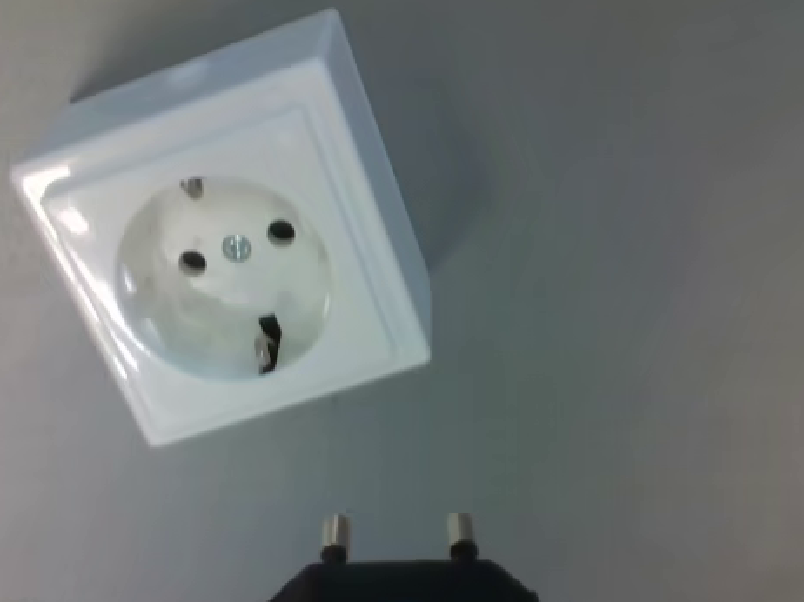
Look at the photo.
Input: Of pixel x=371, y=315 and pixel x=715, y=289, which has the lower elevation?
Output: Pixel x=715, y=289
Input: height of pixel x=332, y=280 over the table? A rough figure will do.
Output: 5 cm
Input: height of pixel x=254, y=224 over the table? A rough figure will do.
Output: 4 cm
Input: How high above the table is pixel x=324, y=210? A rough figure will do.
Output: 5 cm
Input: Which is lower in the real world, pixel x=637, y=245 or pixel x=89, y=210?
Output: Pixel x=637, y=245
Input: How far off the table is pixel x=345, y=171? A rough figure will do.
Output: 5 cm
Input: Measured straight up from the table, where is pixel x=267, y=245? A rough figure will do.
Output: 4 cm
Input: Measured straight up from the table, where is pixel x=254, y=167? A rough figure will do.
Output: 5 cm
